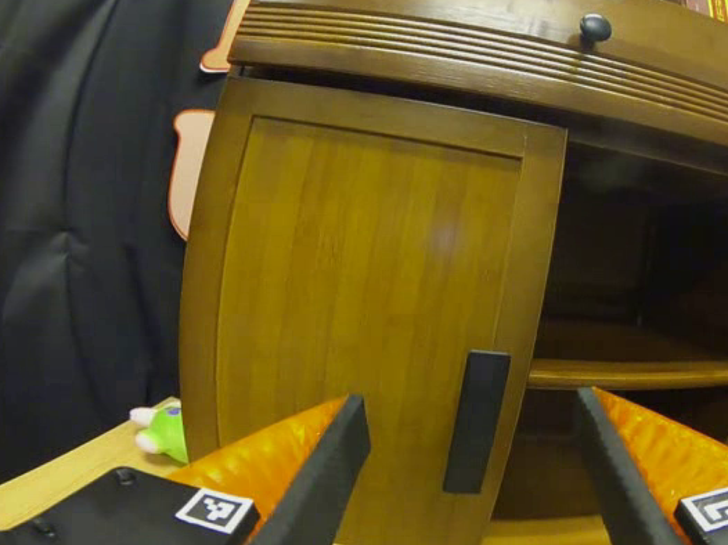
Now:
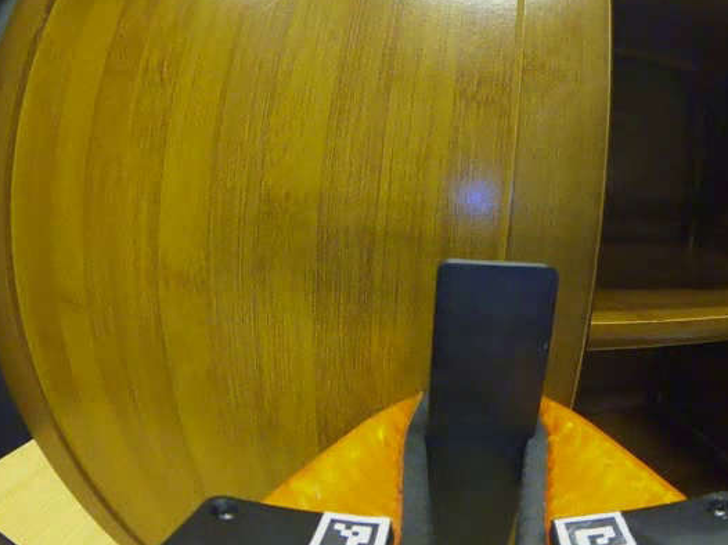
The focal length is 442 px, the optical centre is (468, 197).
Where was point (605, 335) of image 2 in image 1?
[542, 382]
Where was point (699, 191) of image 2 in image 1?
[648, 283]
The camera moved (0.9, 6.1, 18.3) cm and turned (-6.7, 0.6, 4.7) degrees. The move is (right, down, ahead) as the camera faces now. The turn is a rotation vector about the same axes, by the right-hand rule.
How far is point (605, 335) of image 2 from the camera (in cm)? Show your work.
Match in image 1: (542, 382)
Lens distortion: too large to triangulate
Estimated depth: about 15.7 cm
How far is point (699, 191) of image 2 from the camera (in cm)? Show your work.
Match in image 1: (648, 283)
Lens distortion: too large to triangulate
Estimated depth: about 47.7 cm
